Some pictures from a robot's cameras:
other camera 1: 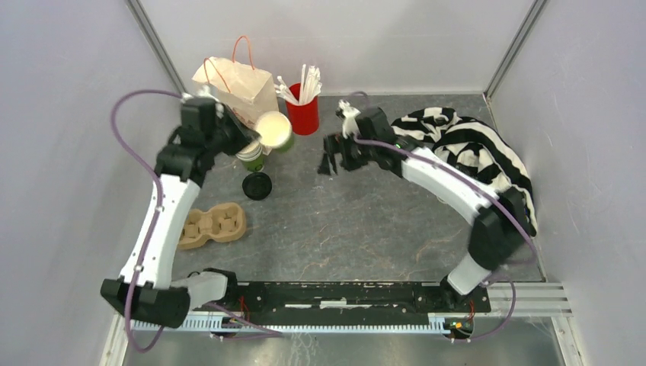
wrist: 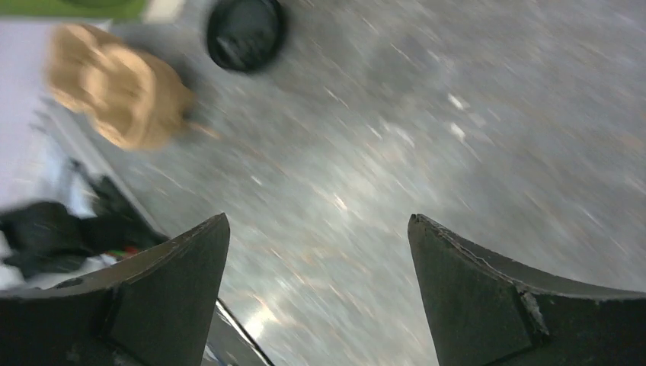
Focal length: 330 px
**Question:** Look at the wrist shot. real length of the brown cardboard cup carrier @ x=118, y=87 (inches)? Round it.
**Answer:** 8

